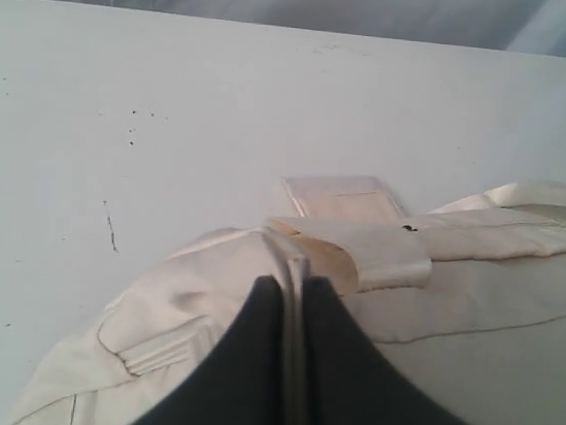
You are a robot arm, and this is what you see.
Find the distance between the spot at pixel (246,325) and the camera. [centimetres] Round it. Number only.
10
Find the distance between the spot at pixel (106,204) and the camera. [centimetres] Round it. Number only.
37
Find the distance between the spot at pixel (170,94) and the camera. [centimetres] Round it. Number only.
47
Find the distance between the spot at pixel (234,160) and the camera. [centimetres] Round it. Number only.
45
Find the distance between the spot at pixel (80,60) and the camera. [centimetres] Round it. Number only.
46
